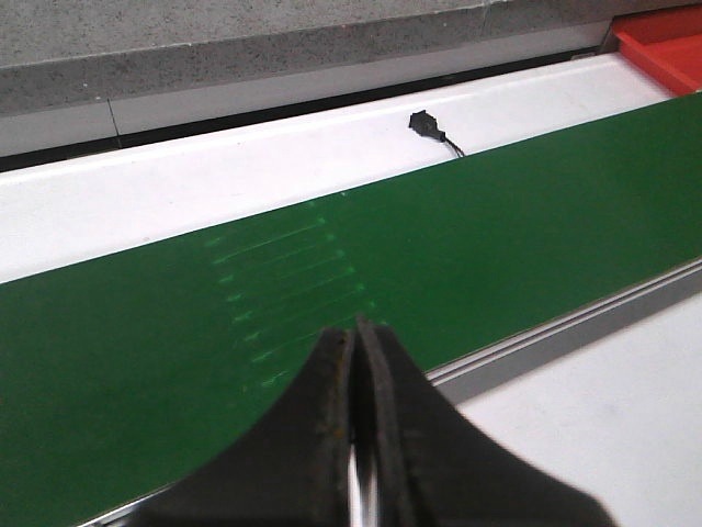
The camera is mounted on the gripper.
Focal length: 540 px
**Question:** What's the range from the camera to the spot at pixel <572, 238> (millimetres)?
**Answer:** about 372 millimeters

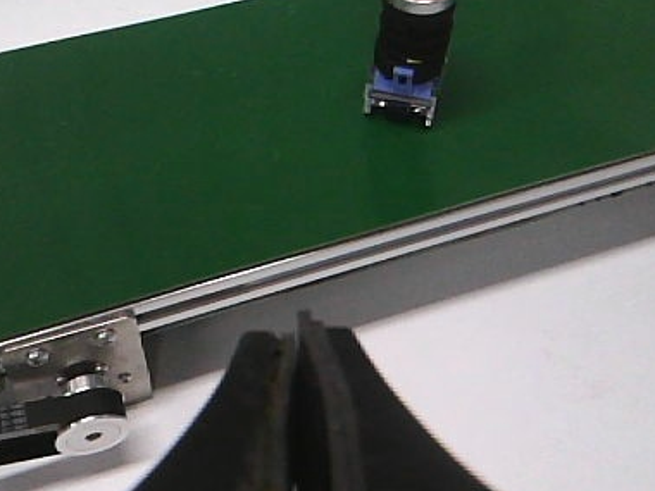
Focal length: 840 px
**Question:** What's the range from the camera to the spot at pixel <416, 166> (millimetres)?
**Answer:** about 348 millimeters

